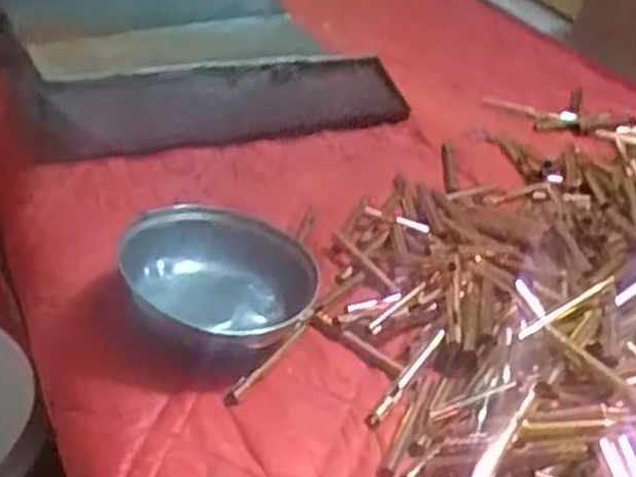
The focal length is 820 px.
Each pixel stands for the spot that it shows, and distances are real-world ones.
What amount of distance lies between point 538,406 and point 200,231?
27.1 centimetres

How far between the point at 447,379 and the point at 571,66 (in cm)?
72.6

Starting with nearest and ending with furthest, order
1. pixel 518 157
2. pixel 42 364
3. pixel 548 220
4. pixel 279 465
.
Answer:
pixel 279 465, pixel 42 364, pixel 548 220, pixel 518 157

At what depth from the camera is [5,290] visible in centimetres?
98.9

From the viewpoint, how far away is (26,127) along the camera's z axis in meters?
1.005

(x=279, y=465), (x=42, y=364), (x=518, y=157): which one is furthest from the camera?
(x=518, y=157)

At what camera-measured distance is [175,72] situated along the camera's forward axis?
74.9cm

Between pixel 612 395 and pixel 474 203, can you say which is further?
pixel 474 203

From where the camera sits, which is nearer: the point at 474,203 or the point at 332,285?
the point at 332,285

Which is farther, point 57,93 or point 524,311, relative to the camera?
point 57,93

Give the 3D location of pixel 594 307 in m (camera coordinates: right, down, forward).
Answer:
(0.184, 0.047, 0.575)

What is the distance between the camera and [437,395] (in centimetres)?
54.3

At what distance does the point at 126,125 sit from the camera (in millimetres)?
853

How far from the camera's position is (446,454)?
19.55 inches

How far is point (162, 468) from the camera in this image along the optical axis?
0.475 metres

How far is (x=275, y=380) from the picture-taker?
0.539 meters

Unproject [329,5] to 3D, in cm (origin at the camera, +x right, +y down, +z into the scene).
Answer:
(1.2, -28.7, 103.3)

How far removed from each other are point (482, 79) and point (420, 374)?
613 mm

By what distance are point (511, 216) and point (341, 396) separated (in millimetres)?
294

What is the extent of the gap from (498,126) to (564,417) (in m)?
0.442

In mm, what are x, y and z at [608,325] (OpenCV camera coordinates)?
(191, 58, 569)

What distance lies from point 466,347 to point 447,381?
26 mm

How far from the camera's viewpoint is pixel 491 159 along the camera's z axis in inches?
32.33
